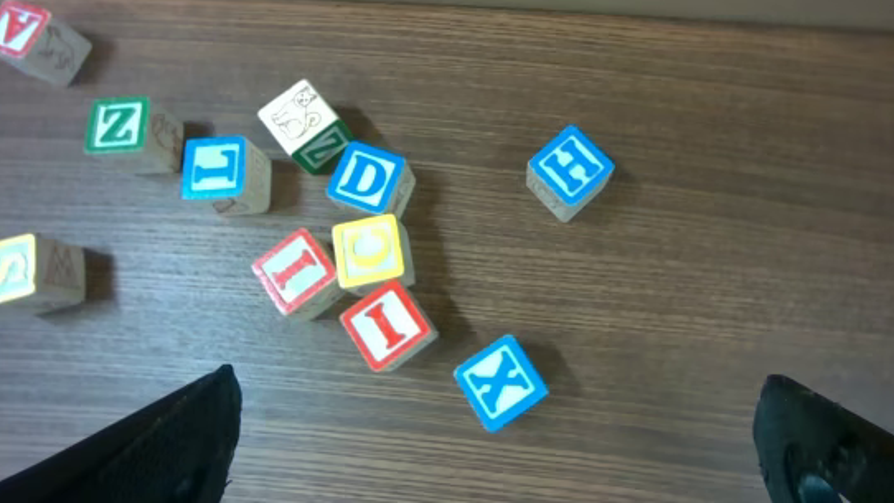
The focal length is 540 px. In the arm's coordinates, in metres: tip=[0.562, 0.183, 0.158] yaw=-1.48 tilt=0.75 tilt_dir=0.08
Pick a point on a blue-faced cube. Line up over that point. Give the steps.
Blue-faced cube: pixel (500, 385)
Where the gripper would land: (496, 390)
Error right in the picture: about 0.002 m
Error up in the picture: about 0.002 m
Picture right, in the arm's axes = (cos(yaw), sin(yaw)) = (cos(-1.48), sin(-1.48)) = (0.091, -0.996)
Picture up, in the arm's axes = (-sin(yaw), cos(yaw)) = (0.996, 0.091)
Move = error right * picture right + error up * picture up = 0.002 * (0.091, -0.996) + 0.002 * (0.996, 0.091) = (0.002, -0.002) m
New position = tip + move = (0.562, 0.183) + (0.002, -0.002) = (0.564, 0.181) m
Distance to move = sqrt(0.002^2 + (-0.002)^2) = 0.003 m
Lined up to begin with (within 0.02 m)? 0.003 < 0.02, so yes
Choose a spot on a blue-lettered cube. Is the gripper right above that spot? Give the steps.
Blue-lettered cube: pixel (373, 180)
Where the gripper would land: (496, 390)
Error right in the picture: about -0.058 m
Error up in the picture: about 0.093 m
Picture right, in the arm's axes = (cos(yaw), sin(yaw)) = (cos(-1.48), sin(-1.48)) = (0.091, -0.996)
Picture up, in the arm's axes = (-sin(yaw), cos(yaw)) = (0.996, 0.091)
Move = error right * picture right + error up * picture up = -0.058 * (0.091, -0.996) + 0.093 * (0.996, 0.091) = (0.087, 0.066) m
New position = tip + move = (0.562, 0.183) + (0.087, 0.066) = (0.649, 0.249) m
Distance to move = sqrt(0.087^2 + 0.066^2) = 0.109 m
Lined up (within 0.02 m)? 0.109 >= 0.02, so no
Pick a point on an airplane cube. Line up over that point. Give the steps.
Airplane cube: pixel (28, 38)
Where the gripper would land: (496, 390)
Error right in the picture: about -0.246 m
Error up in the picture: about 0.172 m
Picture right, in the arm's axes = (cos(yaw), sin(yaw)) = (cos(-1.48), sin(-1.48)) = (0.091, -0.996)
Picture up, in the arm's axes = (-sin(yaw), cos(yaw)) = (0.996, 0.091)
Move = error right * picture right + error up * picture up = -0.246 * (0.091, -0.996) + 0.172 * (0.996, 0.091) = (0.149, 0.261) m
New position = tip + move = (0.562, 0.183) + (0.149, 0.261) = (0.711, 0.444) m
Distance to move = sqrt(0.149^2 + 0.261^2) = 0.301 m
Lined up to begin with (within 0.02 m)? 0.301 >= 0.02, so no
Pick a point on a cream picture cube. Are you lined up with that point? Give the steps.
Cream picture cube: pixel (32, 266)
Where the gripper would land: (496, 390)
Error right in the picture: about -0.211 m
Error up in the picture: about 0.051 m
Picture right, in the arm's axes = (cos(yaw), sin(yaw)) = (cos(-1.48), sin(-1.48)) = (0.091, -0.996)
Picture up, in the arm's axes = (-sin(yaw), cos(yaw)) = (0.996, 0.091)
Move = error right * picture right + error up * picture up = -0.211 * (0.091, -0.996) + 0.051 * (0.996, 0.091) = (0.032, 0.215) m
New position = tip + move = (0.562, 0.183) + (0.032, 0.215) = (0.594, 0.398) m
Distance to move = sqrt(0.032^2 + 0.215^2) = 0.217 m
Lined up (within 0.02 m)? 0.217 >= 0.02, so no
